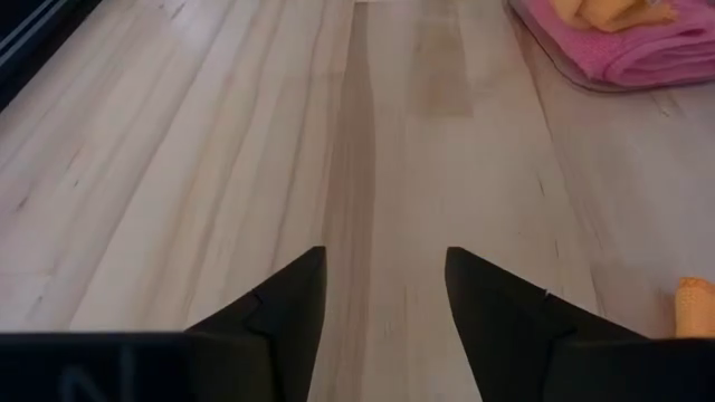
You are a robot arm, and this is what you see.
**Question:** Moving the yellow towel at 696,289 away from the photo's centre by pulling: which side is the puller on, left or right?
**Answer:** Right

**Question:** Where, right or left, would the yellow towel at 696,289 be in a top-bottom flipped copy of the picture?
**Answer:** Right

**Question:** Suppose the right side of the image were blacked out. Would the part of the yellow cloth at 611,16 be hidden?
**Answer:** Yes

